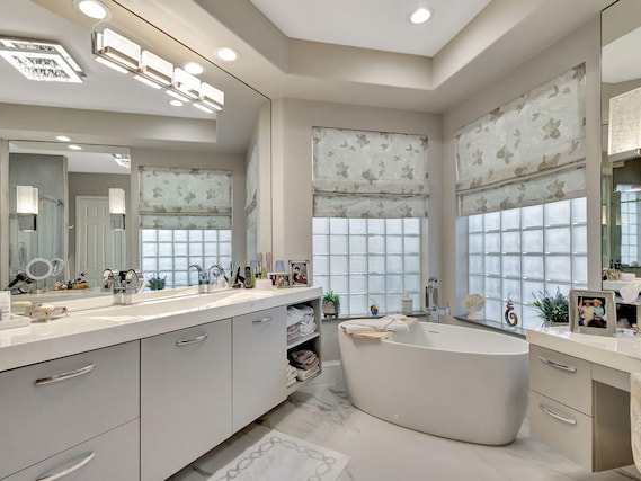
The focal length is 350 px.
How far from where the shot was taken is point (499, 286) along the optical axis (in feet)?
9.77

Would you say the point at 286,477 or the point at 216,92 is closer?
the point at 286,477

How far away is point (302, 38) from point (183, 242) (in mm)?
1716

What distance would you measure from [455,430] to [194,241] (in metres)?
2.03

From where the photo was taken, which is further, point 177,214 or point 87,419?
point 177,214

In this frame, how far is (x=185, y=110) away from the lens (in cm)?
227

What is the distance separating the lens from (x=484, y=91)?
2908 mm

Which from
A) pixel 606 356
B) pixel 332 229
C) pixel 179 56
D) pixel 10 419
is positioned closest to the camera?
pixel 10 419

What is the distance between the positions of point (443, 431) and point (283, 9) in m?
2.82

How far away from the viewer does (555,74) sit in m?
2.33

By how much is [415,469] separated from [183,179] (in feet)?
7.16

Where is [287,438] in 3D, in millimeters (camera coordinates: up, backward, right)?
(-1217, -2116, -204)

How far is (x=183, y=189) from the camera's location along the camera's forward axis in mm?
2273

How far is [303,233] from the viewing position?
118 inches

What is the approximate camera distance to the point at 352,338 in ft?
8.19

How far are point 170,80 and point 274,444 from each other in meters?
2.30

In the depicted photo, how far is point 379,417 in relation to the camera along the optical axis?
2356 mm

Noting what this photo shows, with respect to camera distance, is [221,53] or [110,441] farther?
[221,53]

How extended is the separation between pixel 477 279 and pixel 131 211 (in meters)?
2.86

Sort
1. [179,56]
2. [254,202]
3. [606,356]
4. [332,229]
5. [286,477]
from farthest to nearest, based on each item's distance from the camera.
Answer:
[332,229], [254,202], [179,56], [286,477], [606,356]

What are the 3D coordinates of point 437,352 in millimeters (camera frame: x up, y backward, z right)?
(-677, -2132, 706)

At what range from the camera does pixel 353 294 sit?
3.32 meters

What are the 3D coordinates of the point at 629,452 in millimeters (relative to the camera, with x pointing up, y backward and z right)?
(-930, -1577, 1351)
